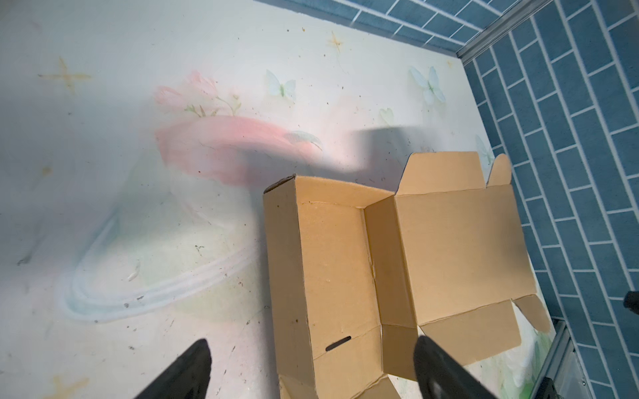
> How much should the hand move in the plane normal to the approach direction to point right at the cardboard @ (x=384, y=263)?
In the end effector's frame, pointing the fingers straight at the cardboard @ (x=384, y=263) calls for a shift of 94 mm right and 83 mm down.
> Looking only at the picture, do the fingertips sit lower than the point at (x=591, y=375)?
No.
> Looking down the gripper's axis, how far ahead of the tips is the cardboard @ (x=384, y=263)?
In the gripper's forward direction, the gap from the tips to the cardboard measures 160 mm.
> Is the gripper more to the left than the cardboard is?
yes
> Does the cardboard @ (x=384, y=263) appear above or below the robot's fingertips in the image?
In the image, the cardboard @ (x=384, y=263) is above the robot's fingertips.
